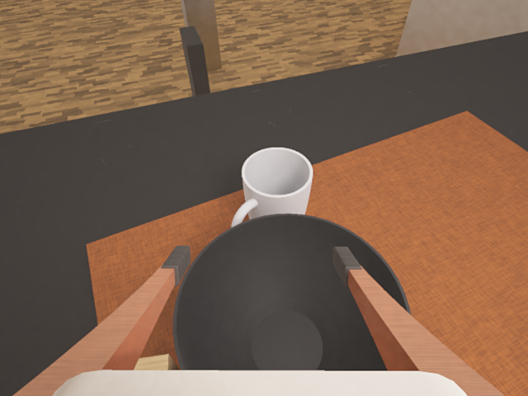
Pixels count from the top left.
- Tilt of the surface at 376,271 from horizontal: 80 deg
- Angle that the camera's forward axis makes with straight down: 41 deg
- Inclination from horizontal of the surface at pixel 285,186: 85 deg
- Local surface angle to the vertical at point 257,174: 2 deg
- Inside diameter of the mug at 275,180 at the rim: 3 in
